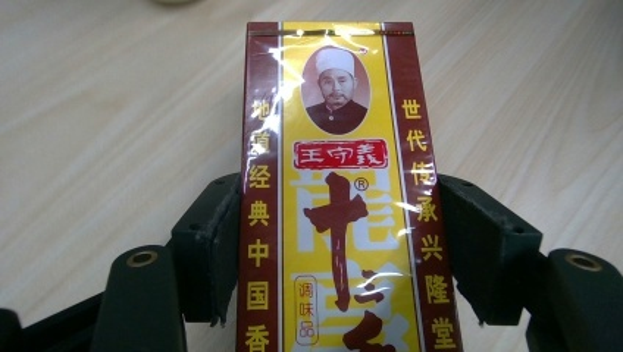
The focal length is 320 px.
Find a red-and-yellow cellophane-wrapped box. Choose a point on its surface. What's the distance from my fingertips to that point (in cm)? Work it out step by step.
Where the fingertips would meet: at (338, 197), depth ~ 11.4 cm
Red-and-yellow cellophane-wrapped box: at (344, 282), depth ~ 7.4 cm
Ahead = object depth - fingertip depth = 7.4 - 11.4 = -4.0 cm
Right of the fingertips ~ -0.2 cm
Down from the fingertips ~ 1.7 cm
Total distance = sqrt(ahead**2 + right**2 + down**2) = sqrt((-4.0)**2 + (-0.2)**2 + 1.7**2) = 4.4 cm
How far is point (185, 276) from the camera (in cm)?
6.5
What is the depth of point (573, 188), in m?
0.13
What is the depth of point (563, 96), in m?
0.15
